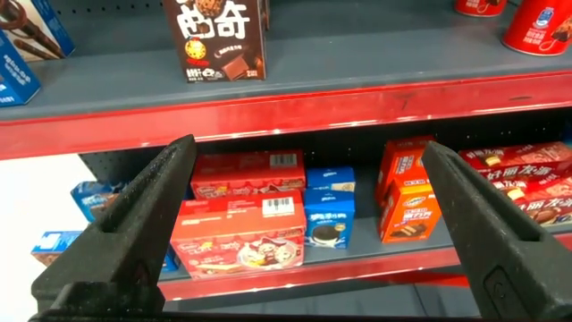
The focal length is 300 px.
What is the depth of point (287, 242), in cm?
54.0
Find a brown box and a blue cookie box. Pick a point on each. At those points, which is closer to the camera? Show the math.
Brown box: pixel (219, 36), depth ≈ 29.0 cm
Blue cookie box: pixel (328, 219), depth ≈ 57.5 cm
Compare the depths: 29.0 < 57.5
Closer to the camera: brown box
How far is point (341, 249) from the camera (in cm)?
64.0
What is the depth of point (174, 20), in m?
0.28
